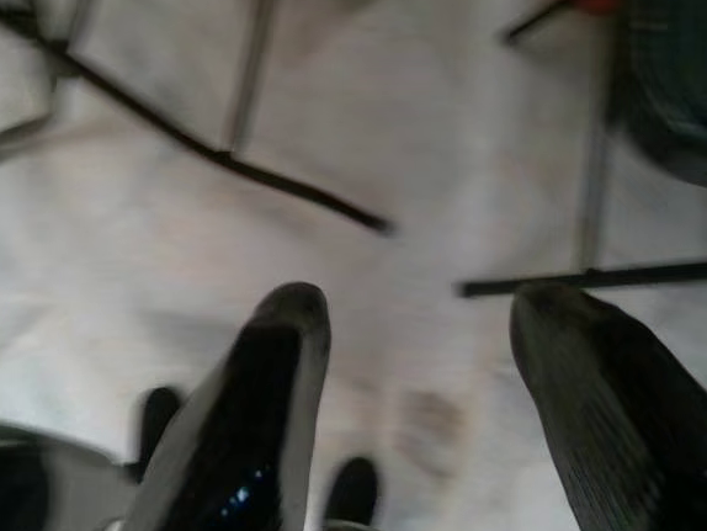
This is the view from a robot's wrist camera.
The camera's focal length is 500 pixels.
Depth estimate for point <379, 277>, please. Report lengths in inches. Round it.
29 in.
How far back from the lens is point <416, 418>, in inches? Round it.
26 in.
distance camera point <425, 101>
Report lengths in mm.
796 mm.
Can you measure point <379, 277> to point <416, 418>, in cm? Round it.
20 cm.
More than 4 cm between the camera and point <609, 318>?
Yes.
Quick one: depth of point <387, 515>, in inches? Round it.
25 in.
